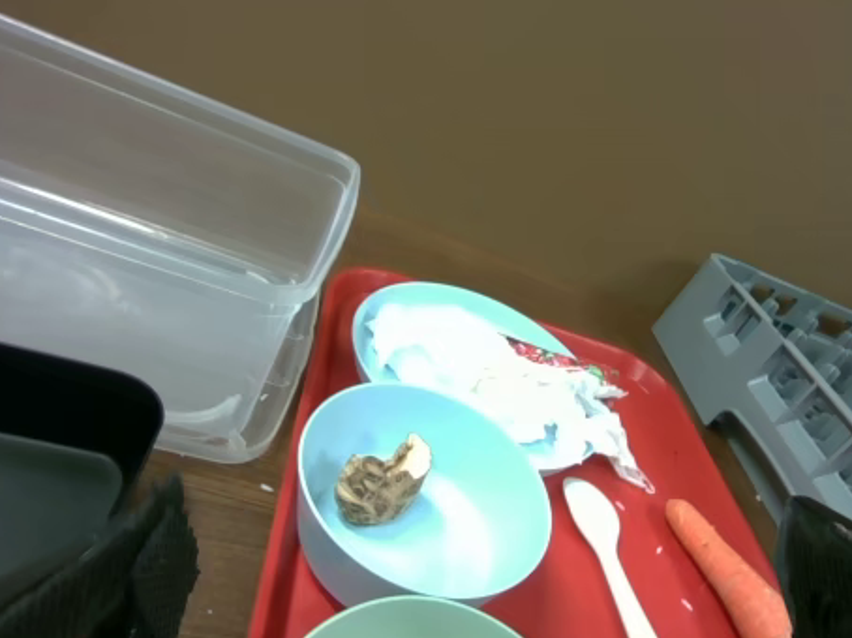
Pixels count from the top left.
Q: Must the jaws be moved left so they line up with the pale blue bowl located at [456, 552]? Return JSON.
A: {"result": true}
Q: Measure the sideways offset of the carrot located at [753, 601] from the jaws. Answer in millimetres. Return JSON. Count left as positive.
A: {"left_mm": -148}
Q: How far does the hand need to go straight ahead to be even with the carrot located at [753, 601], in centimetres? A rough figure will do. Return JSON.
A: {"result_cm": 16}
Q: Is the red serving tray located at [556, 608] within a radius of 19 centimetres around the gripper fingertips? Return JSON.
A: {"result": false}
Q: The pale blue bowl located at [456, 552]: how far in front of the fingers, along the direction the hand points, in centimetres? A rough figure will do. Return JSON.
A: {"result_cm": 15}
